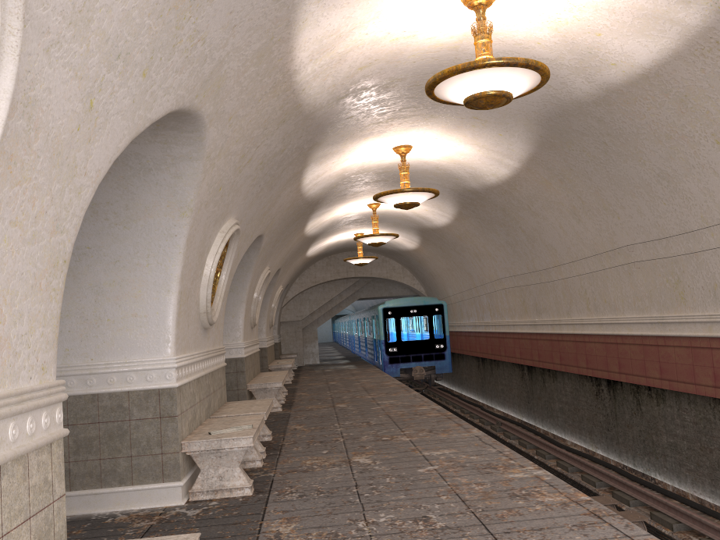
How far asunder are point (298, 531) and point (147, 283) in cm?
244

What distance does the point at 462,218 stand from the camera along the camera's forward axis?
14488mm

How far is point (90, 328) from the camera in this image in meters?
5.87

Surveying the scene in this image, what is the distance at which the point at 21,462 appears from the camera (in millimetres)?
2748

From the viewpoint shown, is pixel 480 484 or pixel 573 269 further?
pixel 573 269

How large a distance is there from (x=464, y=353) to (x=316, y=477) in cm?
1423

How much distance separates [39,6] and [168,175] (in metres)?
3.06

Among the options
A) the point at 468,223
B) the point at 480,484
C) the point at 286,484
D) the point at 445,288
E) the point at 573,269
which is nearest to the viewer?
the point at 480,484

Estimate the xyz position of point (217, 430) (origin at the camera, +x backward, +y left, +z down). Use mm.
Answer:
(-6449, 1324, 1488)

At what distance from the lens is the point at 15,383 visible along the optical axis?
276cm

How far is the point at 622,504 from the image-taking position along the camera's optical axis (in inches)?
330

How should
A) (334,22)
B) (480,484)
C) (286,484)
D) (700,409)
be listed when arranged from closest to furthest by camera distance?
(334,22) < (480,484) < (286,484) < (700,409)

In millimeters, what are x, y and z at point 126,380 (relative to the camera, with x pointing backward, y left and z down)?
(-5850, 1958, 927)

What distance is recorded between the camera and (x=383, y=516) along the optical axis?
4967 mm

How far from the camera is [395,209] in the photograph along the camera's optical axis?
1595 cm

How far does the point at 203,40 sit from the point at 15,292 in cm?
187

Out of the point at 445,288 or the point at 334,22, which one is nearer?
the point at 334,22

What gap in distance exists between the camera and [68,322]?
5857mm

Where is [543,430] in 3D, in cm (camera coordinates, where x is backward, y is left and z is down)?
(-1369, -365, 319)

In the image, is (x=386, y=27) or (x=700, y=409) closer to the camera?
(x=386, y=27)

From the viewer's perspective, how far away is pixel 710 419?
26.0 ft

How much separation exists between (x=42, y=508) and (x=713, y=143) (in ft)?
20.5

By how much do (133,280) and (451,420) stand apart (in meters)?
5.13
